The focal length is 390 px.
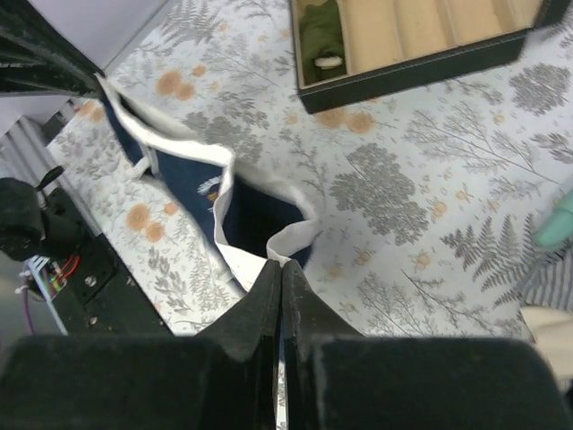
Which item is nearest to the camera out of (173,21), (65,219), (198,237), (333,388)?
(333,388)

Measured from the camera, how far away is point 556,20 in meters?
0.38

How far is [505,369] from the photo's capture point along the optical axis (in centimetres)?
3.2

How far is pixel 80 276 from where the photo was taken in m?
0.55

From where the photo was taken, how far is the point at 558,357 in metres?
0.31

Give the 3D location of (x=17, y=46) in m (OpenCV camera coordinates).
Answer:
(-0.165, -0.103, 0.235)

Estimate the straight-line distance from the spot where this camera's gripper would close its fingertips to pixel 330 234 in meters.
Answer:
0.30

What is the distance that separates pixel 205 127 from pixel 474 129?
0.35 metres

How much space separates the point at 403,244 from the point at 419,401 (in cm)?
40.4

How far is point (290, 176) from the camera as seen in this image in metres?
0.49

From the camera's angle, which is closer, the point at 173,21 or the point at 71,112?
the point at 173,21

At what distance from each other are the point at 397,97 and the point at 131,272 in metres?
0.42

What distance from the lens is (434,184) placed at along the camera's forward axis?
42.4 cm

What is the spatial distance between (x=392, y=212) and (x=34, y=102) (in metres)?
0.68

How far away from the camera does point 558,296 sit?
1.071 feet

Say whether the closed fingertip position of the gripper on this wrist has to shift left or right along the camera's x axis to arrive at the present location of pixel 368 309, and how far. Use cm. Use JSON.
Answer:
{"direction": "right", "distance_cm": 8.8}

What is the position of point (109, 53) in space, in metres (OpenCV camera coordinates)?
(-0.317, -0.289, 0.690)

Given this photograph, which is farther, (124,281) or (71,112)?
(71,112)

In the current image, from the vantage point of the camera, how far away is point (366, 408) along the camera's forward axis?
0.03 meters

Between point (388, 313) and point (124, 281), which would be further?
point (124, 281)

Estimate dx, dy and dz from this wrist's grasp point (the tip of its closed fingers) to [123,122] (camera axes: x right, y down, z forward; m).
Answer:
(-0.105, -0.080, 0.103)

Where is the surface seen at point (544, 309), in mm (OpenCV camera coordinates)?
(224, 82, 333)

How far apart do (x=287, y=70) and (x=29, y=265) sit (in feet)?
1.62

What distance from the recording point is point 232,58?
57.7cm

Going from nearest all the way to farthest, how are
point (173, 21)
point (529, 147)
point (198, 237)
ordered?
1. point (529, 147)
2. point (198, 237)
3. point (173, 21)

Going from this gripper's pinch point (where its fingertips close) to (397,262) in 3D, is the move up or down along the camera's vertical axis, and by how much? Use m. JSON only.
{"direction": "down", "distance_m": 0.030}

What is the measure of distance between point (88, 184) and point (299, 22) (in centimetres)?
39.9
